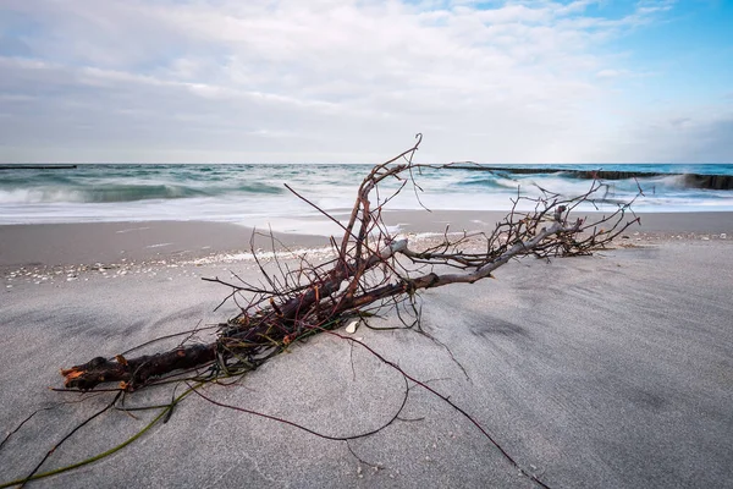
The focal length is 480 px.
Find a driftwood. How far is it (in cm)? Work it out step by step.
Location: (364, 276)
Edge pixels: (66, 384), (628, 203)
Size in pixels = sqrt((628 - 66)^2 + (384 - 203)^2) = 590 px
Actual size ≈ 190.0 cm
Depth = focal length * actual size / size in pixels = 480 * 190.0 / 590 = 154.6 cm
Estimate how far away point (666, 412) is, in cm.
122.5
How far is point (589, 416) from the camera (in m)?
1.21
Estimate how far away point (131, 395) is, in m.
1.27
